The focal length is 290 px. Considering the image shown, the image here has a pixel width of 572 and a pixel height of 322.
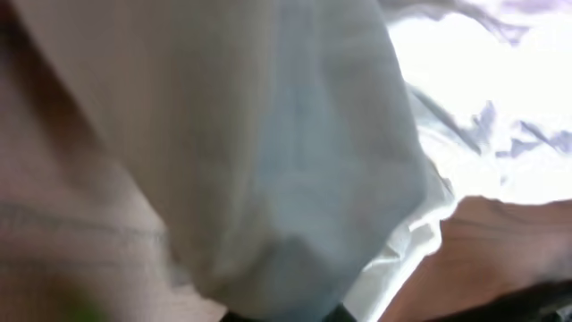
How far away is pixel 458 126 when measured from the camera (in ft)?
0.466

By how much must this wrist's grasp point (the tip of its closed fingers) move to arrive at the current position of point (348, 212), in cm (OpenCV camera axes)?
(2.4, -1.4, 1.8)

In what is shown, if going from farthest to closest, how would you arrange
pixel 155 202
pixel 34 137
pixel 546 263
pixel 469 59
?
pixel 546 263 > pixel 469 59 > pixel 155 202 > pixel 34 137

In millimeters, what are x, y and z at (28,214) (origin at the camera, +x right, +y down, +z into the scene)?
(-81, 16, 89)

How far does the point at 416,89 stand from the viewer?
125 millimetres

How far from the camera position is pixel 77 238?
3.91 inches

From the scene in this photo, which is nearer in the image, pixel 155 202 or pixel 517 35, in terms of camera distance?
pixel 155 202

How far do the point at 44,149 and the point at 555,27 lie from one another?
21.1 centimetres

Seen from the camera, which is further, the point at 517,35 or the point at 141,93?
the point at 517,35

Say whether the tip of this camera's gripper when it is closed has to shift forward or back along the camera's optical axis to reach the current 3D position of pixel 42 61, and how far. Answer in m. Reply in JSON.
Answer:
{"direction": "back", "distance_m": 0.023}

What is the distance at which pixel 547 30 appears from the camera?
133mm

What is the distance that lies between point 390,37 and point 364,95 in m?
0.023

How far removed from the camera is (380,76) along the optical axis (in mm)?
112

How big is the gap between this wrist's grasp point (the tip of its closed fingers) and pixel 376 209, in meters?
0.046

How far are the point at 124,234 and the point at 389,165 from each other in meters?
0.106

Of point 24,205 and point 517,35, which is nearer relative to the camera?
point 24,205

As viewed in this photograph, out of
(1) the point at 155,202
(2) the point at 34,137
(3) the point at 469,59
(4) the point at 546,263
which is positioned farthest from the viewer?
(4) the point at 546,263

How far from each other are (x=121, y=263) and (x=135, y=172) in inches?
1.69

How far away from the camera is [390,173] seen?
0.397 ft

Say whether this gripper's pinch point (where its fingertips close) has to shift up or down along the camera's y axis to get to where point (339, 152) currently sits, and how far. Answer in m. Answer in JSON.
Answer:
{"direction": "up", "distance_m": 0.037}

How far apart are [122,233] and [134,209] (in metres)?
0.011

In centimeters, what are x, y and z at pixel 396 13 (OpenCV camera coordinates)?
(3.9, -5.4, 10.5)

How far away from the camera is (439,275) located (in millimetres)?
239

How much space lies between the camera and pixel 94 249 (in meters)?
0.104

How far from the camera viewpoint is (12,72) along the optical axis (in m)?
0.072

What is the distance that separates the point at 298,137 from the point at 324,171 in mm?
17

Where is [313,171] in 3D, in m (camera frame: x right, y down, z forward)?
(0.010, 0.004, 0.111)
